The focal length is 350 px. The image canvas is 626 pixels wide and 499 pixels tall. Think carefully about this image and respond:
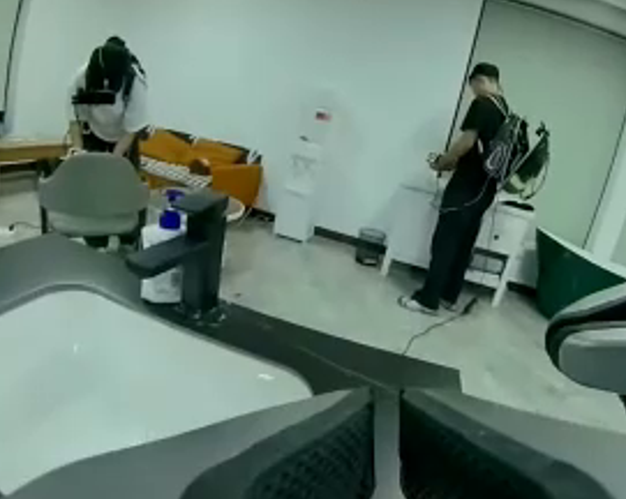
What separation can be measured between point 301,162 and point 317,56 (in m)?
1.064

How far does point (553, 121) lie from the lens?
2584 mm

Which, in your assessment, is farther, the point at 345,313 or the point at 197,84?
the point at 197,84

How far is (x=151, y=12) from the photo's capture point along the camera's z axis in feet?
11.462

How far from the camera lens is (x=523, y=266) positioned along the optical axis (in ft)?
8.976

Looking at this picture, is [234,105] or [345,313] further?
[234,105]

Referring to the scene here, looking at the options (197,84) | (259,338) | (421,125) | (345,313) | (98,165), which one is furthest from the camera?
(197,84)

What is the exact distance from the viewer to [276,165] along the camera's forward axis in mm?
3400

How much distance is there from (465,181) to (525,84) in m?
1.552

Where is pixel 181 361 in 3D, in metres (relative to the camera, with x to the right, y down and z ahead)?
(-0.185, 0.155, 0.480)

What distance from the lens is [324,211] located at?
131.03 inches

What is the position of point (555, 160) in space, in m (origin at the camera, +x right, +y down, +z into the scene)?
(2.231, -0.823, 2.676)

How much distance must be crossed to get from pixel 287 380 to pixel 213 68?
3.720 meters

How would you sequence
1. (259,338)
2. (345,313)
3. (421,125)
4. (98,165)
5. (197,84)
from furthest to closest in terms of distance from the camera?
(197,84)
(421,125)
(345,313)
(98,165)
(259,338)

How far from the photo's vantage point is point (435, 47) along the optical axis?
265.8 cm

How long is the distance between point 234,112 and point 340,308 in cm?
233.2

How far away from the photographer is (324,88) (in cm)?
306.6

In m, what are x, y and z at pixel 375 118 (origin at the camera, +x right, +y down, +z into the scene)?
(0.537, -1.182, 2.981)

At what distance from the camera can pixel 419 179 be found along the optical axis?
2.806m

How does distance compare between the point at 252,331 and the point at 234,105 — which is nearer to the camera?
the point at 252,331

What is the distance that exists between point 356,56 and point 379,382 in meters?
3.131

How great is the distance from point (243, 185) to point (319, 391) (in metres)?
3.034

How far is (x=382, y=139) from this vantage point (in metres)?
3.002
